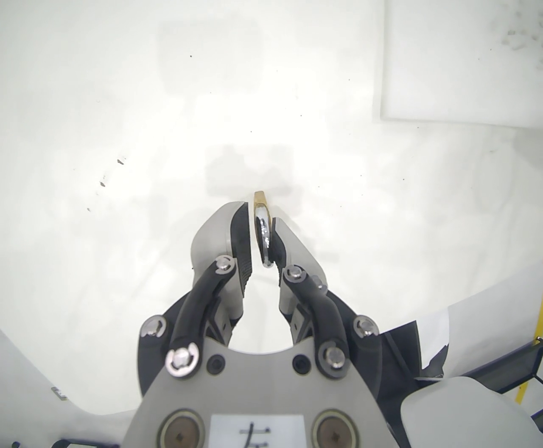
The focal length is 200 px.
### Report the depth value at the spot at (321,157). Tell me briefly.
The spot at (321,157) is at a depth of 15.5 cm.

### Estimate depth: the spot at (126,401). Use a full sentence.
Looking through the camera, the spot at (126,401) is about 23.3 cm away.

### Find the real distance, not the image one, between the spot at (460,62) and the spot at (456,252). Use a full sentence.
Taking depth into account, the spot at (460,62) and the spot at (456,252) are 16.8 cm apart.

### How long would a straight line from the spot at (169,220) to the spot at (386,38) be? Use a full sentence.
Taking depth into account, the spot at (169,220) and the spot at (386,38) are 20.9 cm apart.

### Please tell me whether the spot at (477,347) or the spot at (460,62) is farther from the camera. Use a full sentence.
Checking the spot at (477,347) against the spot at (460,62), the farther from the camera turns out to be the spot at (477,347).

